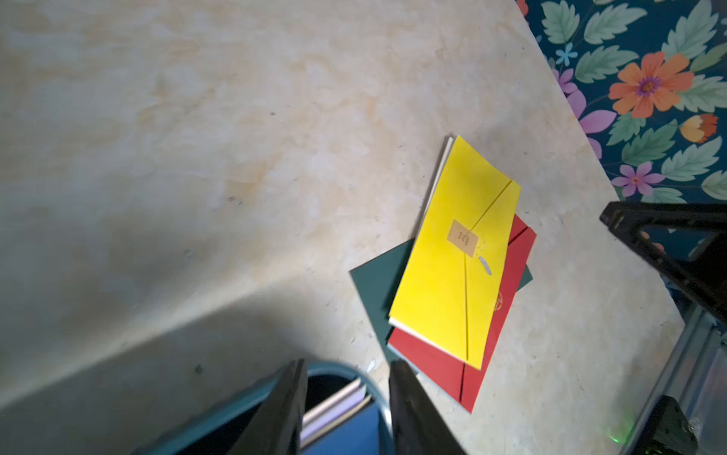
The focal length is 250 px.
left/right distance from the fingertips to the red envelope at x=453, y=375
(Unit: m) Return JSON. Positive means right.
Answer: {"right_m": 0.099}
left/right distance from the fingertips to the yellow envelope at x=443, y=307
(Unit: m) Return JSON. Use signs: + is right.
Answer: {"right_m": 0.092}
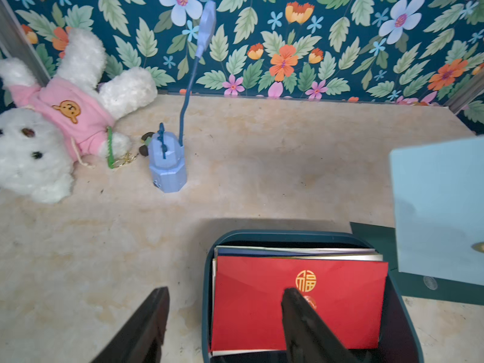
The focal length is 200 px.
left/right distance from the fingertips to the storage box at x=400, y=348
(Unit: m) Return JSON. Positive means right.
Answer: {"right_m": 0.183}
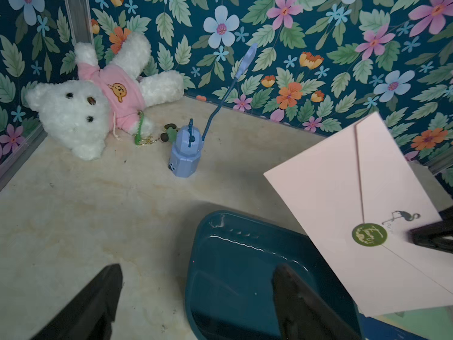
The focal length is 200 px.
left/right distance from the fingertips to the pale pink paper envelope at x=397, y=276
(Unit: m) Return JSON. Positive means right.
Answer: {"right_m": 0.221}
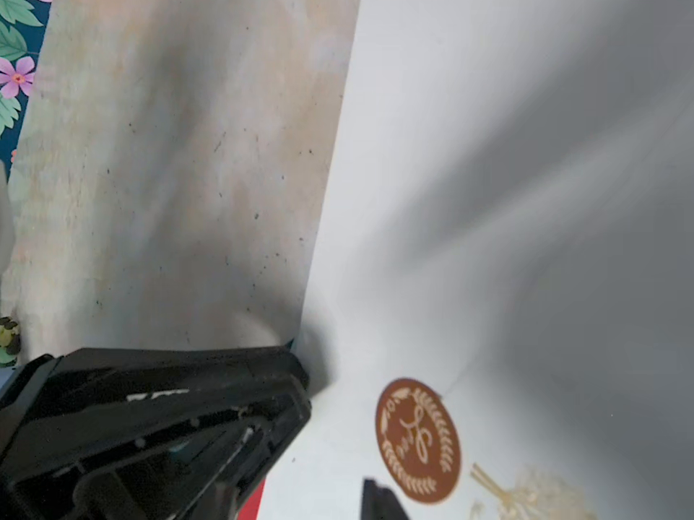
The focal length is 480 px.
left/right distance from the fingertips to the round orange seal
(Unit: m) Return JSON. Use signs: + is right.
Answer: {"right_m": 0.038}
